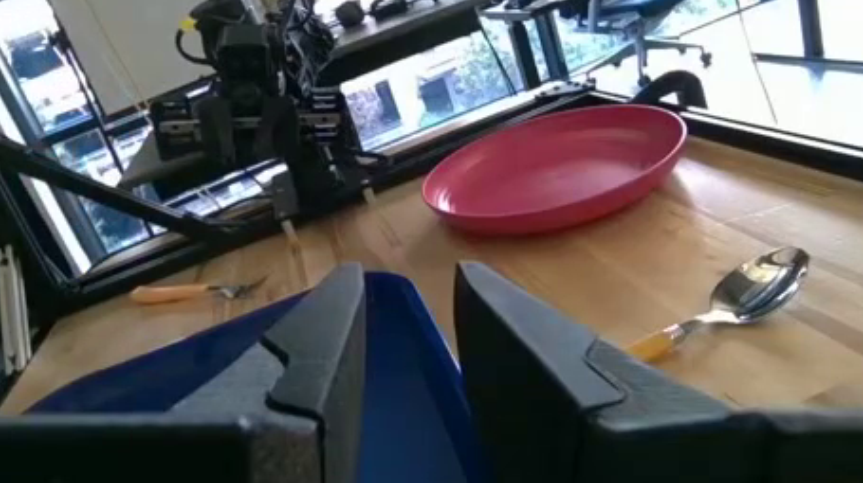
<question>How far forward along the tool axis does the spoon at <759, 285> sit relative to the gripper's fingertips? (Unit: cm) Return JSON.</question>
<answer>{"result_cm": 21.3}</answer>
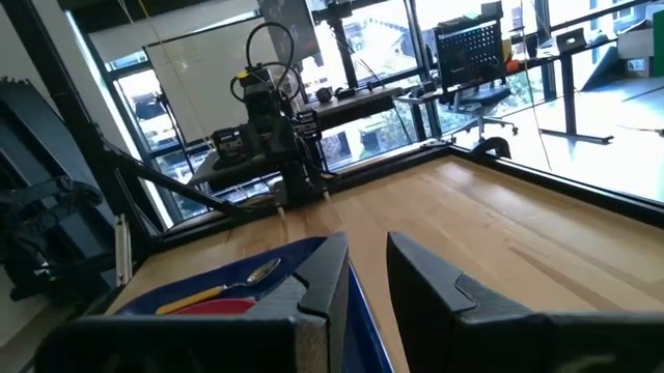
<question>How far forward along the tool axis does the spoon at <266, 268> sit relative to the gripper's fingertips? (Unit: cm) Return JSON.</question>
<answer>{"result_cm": 33.2}</answer>
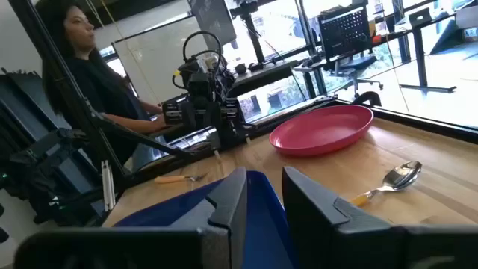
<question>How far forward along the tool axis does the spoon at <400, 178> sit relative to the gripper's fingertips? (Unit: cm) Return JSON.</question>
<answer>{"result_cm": 21.1}</answer>
